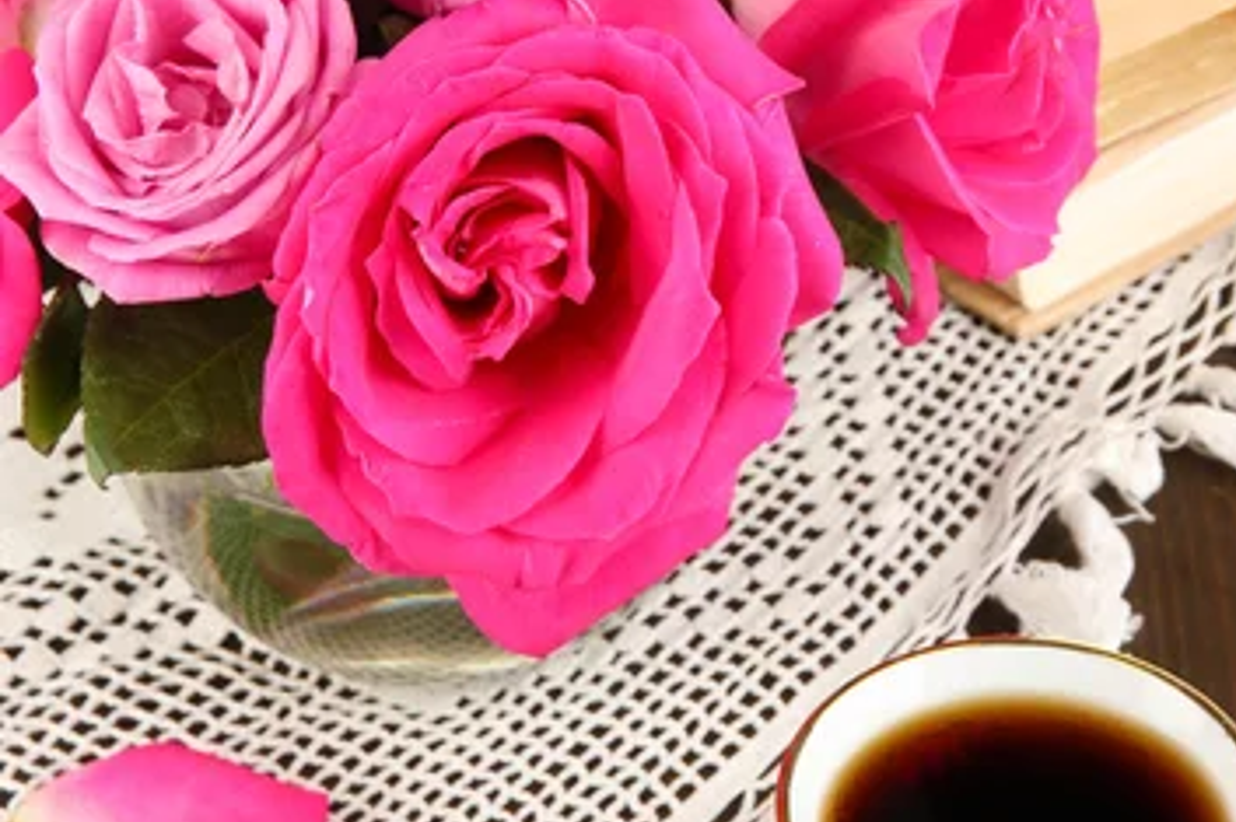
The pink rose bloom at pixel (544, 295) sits 61.2 cm from the camera.
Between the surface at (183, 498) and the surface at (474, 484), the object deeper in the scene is the surface at (183, 498).
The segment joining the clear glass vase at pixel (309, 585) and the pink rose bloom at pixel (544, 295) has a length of 16.6 cm.
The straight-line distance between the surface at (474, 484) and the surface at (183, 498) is 15.2 cm.
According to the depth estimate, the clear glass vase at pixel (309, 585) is 76.1 cm from the camera.
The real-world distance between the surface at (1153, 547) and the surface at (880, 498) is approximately 6.1 cm.
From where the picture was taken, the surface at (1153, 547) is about 83.0 cm away.
